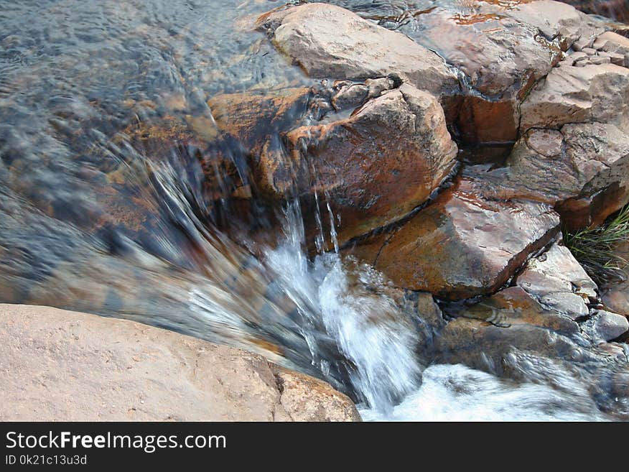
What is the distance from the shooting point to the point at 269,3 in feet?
14.7

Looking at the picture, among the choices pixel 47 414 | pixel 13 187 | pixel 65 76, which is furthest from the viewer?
pixel 65 76

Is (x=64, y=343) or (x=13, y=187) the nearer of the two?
(x=64, y=343)

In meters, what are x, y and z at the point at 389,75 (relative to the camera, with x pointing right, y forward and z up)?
(0.49, 3.69, 1.04)

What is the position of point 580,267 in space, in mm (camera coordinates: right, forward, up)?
(1697, 3635, -202)

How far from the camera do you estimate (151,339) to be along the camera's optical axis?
224cm

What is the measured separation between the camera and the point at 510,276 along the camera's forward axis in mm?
3486

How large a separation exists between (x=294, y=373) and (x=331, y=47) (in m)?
2.31

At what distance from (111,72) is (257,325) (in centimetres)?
200

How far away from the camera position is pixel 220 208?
3538mm

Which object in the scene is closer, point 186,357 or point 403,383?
point 186,357

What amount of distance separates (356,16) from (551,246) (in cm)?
214

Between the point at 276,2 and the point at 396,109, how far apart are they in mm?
1725

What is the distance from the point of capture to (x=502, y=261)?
11.2ft

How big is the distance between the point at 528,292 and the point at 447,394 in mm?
805

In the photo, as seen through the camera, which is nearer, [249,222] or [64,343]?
[64,343]

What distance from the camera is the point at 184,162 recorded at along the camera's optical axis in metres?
3.46

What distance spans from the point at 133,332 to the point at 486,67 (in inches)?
117

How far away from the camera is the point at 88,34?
4.04m

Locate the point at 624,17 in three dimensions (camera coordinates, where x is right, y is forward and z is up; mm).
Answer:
(2814, 5175, 1982)

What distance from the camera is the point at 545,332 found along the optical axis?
327 cm

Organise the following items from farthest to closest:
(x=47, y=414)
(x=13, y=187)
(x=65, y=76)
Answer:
(x=65, y=76)
(x=13, y=187)
(x=47, y=414)

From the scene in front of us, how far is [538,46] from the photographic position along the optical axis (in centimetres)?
410
